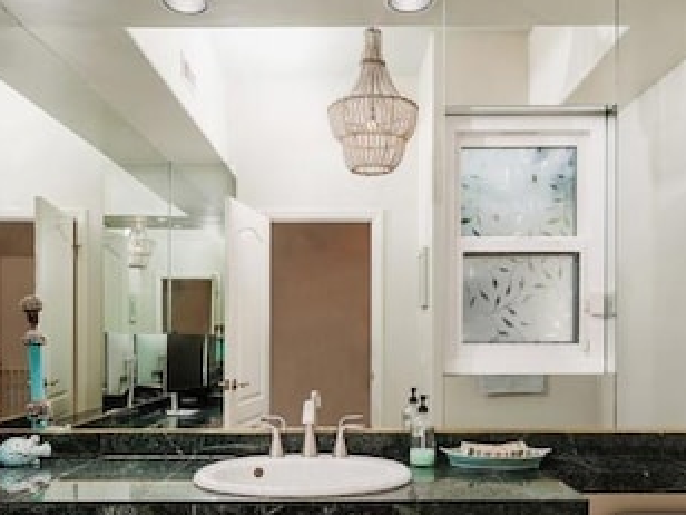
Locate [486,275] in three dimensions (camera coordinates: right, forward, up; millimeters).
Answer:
(500, 2370, -69)

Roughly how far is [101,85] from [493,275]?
1584 millimetres

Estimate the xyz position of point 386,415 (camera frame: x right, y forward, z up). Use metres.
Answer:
(0.15, 2.24, -0.54)

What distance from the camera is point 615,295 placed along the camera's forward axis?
91.8 inches

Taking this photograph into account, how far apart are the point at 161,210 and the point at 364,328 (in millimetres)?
840

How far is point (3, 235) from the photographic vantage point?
2.33 m

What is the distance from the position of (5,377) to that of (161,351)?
1.69 ft

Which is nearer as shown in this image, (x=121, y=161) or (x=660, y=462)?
(x=660, y=462)

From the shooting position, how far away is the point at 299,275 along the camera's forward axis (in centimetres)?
235

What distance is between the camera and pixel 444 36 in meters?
2.36

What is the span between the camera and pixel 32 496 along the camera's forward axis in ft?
5.52

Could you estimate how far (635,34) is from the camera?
7.86ft

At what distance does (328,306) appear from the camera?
7.72 feet

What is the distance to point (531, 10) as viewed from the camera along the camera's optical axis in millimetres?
2352

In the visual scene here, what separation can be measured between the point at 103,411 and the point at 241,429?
487 mm

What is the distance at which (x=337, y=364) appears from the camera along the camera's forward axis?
7.49ft

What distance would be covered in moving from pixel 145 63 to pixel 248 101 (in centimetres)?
36

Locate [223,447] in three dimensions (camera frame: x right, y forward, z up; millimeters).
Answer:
(-397, 2216, -635)

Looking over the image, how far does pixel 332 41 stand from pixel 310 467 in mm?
1408
